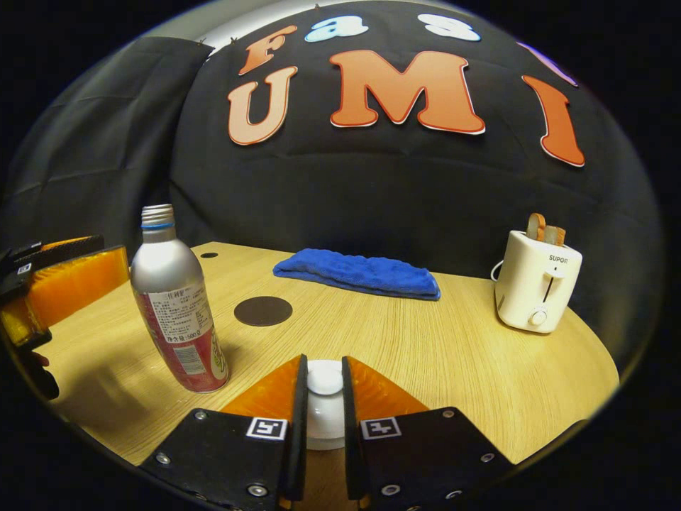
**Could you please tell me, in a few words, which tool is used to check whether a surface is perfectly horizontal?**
A spirit level

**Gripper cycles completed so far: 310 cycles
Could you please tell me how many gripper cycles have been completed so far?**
310 cycles

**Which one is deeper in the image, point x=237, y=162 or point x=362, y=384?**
Point x=237, y=162

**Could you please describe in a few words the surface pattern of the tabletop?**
Light wood grain

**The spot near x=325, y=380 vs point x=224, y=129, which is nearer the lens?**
The spot near x=325, y=380

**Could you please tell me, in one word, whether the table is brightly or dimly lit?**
Brightly

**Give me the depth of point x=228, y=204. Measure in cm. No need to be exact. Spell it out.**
Sixty-eight centimetres

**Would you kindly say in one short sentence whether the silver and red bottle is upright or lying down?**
The bottle is standing upright.

